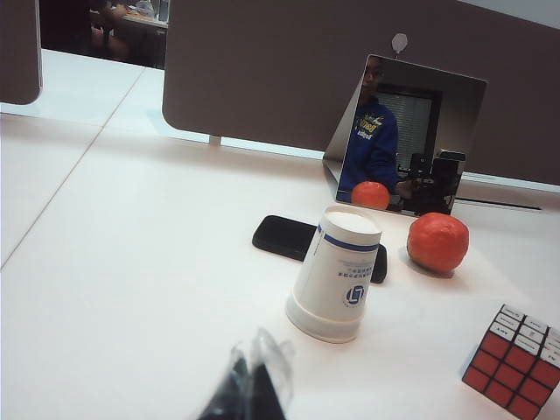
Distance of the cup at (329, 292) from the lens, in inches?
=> 13.2 inches.
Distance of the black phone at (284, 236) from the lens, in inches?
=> 19.0 inches.
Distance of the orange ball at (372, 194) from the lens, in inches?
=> 25.4 inches.
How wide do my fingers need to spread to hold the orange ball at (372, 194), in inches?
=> 1.5 inches.
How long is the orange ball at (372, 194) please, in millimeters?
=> 62 millimeters.
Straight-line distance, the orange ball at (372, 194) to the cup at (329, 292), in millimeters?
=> 341 millimeters.
